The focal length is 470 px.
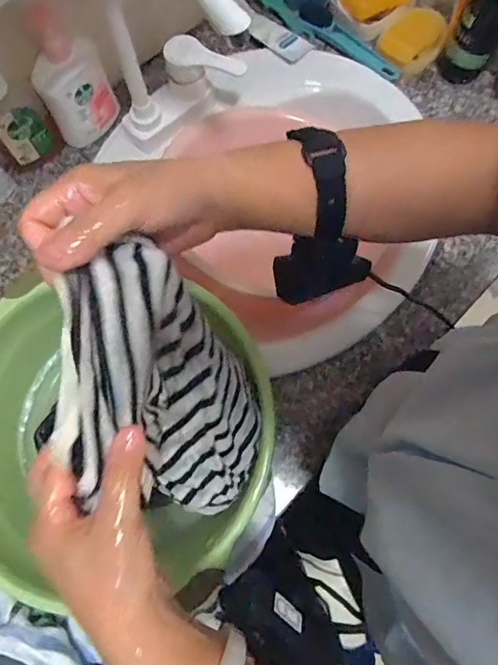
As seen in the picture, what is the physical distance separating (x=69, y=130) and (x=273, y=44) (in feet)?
1.109

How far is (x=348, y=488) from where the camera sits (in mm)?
436

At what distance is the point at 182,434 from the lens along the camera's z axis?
399 mm

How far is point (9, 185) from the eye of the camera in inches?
24.66

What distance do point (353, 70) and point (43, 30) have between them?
0.435 m

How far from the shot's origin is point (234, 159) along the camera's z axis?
10.92 inches

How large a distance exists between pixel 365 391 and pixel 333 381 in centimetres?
4.1

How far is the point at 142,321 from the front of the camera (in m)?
0.285

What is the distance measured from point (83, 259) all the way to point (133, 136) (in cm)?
46.8

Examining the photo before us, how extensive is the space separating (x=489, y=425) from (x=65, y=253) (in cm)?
25.9

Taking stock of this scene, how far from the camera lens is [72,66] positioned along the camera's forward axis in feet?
1.817

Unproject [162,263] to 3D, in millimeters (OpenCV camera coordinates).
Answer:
(-55, -45, 294)

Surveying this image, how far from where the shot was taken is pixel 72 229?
0.231 m

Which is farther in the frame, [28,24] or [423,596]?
[28,24]

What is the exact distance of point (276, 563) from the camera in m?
0.626

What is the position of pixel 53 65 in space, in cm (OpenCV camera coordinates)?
(-23.7, -32.3, 53.8)

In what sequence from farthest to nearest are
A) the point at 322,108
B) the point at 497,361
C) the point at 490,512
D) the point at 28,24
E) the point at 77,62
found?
the point at 322,108 > the point at 77,62 > the point at 28,24 > the point at 497,361 > the point at 490,512

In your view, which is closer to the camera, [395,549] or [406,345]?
[395,549]

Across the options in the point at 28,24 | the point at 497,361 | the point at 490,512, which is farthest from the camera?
the point at 28,24

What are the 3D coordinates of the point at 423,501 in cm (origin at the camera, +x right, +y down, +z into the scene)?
(10.9, 10.5, 30.5)

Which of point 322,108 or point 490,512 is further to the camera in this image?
point 322,108

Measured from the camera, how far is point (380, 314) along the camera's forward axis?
60.1 centimetres

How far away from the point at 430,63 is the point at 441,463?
647mm
